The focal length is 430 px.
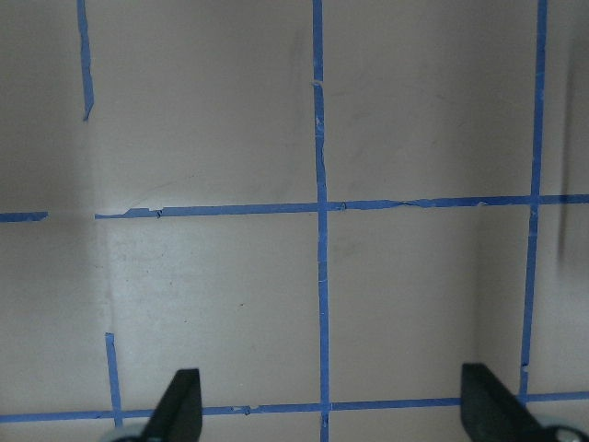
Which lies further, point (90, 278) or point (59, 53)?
point (90, 278)

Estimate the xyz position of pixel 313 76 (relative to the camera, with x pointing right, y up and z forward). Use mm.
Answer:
(14, 149, 448)

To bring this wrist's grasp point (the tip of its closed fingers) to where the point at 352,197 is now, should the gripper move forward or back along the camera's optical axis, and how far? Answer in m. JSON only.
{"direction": "forward", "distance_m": 0.308}

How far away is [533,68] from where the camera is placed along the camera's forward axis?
45.0 cm

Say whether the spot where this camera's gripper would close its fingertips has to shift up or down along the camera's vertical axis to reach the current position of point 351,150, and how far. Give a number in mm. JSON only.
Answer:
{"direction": "up", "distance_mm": 133}

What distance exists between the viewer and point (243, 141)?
0.456m

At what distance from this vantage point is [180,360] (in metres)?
0.492

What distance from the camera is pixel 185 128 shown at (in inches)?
17.83

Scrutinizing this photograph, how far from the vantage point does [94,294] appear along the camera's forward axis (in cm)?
47.8

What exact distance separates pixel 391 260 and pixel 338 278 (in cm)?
6.3

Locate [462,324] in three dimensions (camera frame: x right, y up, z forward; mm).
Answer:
(188, -123, 491)

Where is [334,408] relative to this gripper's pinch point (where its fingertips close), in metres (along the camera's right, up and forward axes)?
(0.030, -0.166, 0.344)

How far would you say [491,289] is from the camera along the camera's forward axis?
19.12 inches

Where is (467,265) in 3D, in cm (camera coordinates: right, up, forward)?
(19.0, -5.4, 48.1)

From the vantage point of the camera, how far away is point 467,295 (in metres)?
0.486

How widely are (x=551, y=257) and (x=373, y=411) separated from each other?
27.3cm

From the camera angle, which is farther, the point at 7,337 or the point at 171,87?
the point at 7,337

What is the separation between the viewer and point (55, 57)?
1.442ft

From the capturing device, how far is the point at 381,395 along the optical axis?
50.2cm

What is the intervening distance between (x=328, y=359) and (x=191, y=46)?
0.376 m

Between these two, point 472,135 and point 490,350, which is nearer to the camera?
point 472,135

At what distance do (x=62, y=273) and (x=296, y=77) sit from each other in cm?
33.6

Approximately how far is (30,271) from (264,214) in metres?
0.269

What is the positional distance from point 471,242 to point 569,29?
246 mm

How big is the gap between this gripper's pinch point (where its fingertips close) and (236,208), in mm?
325
